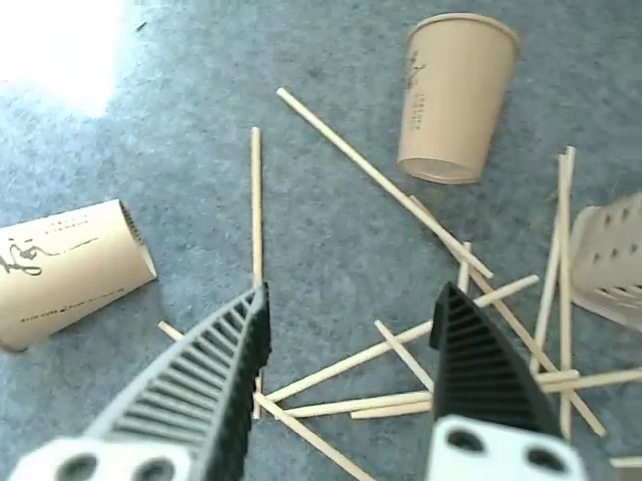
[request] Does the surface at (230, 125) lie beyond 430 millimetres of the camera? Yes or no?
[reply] no
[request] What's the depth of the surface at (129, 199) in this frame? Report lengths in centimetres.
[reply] ~28.7 centimetres
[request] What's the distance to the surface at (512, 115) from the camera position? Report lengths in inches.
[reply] ~12.0 inches
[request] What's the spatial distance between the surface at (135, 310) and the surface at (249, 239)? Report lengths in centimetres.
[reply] ~7.9 centimetres
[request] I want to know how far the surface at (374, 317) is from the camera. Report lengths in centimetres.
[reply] ~28.1 centimetres
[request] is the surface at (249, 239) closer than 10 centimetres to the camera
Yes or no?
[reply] no
